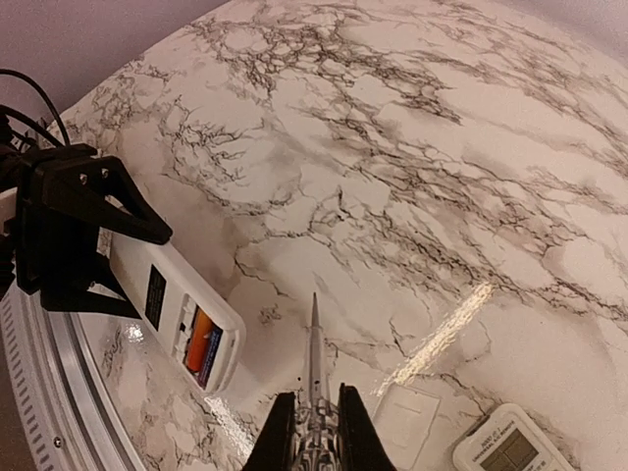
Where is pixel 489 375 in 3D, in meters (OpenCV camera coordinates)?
(0.114, 0.089, 0.178)

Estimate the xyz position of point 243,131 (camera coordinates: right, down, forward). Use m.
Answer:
(-0.064, -0.103, 0.330)

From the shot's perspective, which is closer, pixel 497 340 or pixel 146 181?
pixel 497 340

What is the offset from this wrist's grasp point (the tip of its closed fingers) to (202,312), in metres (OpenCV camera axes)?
(-0.052, -0.013, 0.060)

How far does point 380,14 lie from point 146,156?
377 millimetres

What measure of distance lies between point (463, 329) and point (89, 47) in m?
0.730

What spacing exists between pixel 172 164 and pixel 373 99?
0.710 feet

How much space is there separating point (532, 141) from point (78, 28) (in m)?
0.730

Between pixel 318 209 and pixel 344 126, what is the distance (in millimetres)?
95

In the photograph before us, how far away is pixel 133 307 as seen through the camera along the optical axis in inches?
7.86

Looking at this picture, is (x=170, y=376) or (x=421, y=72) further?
(x=421, y=72)

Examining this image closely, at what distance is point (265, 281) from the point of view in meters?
0.242

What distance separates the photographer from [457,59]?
13.08 inches

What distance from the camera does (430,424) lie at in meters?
0.171

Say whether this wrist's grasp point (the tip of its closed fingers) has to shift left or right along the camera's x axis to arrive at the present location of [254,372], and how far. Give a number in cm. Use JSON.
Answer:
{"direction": "left", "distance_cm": 3.7}

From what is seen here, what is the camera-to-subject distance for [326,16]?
437mm

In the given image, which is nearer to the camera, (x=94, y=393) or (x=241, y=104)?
(x=94, y=393)

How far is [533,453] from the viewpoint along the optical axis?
0.426ft

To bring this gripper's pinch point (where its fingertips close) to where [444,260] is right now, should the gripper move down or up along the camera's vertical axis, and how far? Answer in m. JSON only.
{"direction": "up", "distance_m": 0.032}

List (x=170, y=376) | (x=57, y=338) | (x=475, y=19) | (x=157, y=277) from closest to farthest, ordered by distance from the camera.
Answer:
(x=157, y=277) → (x=170, y=376) → (x=57, y=338) → (x=475, y=19)

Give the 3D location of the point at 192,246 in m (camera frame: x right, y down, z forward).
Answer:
(-0.095, 0.011, 0.271)

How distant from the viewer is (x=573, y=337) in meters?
0.173

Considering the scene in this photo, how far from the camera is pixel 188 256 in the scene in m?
0.267

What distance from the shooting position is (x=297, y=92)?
1.135 ft

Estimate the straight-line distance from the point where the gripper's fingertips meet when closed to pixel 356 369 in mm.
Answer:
114

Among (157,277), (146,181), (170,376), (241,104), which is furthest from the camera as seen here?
(241,104)

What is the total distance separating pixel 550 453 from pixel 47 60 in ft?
2.725
